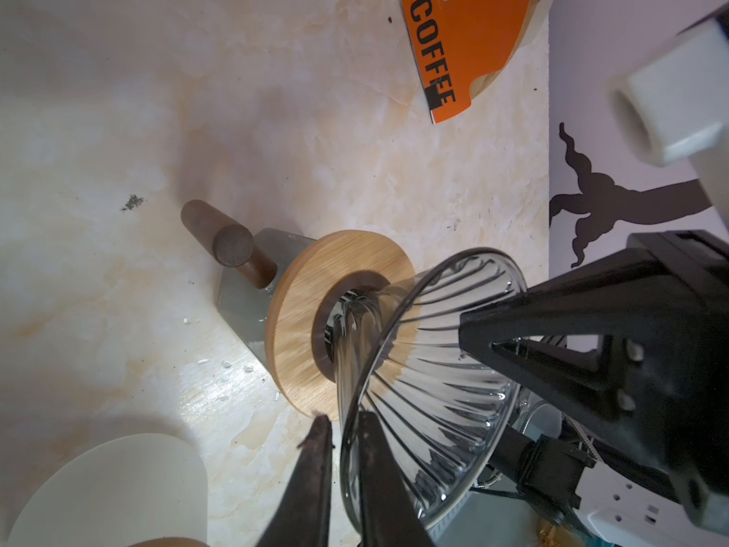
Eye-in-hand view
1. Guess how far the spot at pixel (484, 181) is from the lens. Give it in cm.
About 41.4 cm
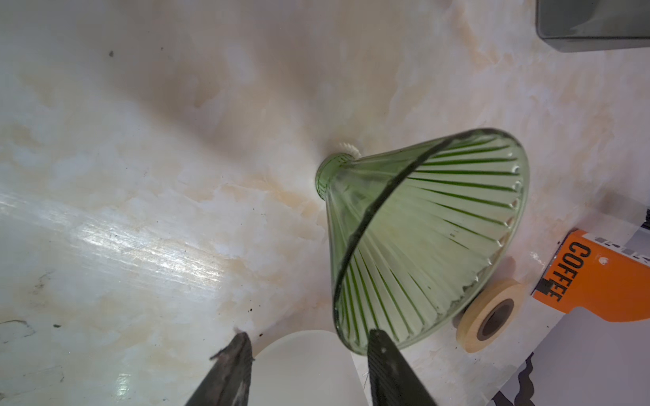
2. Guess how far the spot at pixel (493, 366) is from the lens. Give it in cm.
About 52.4 cm
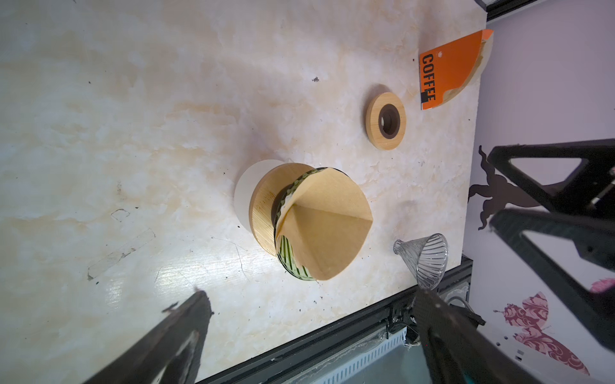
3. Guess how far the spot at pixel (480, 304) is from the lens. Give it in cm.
About 70.4 cm
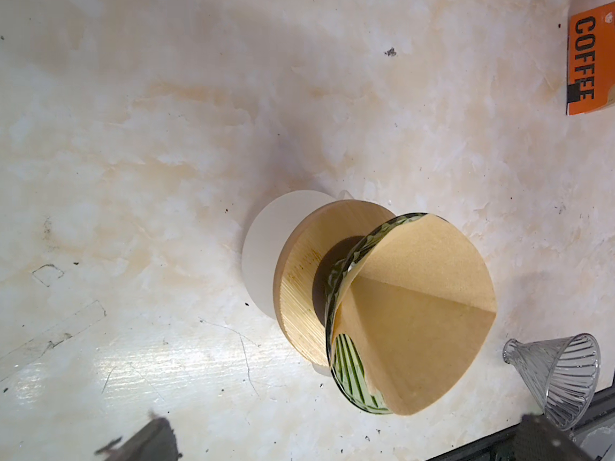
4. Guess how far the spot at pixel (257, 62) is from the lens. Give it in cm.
About 27.6 cm
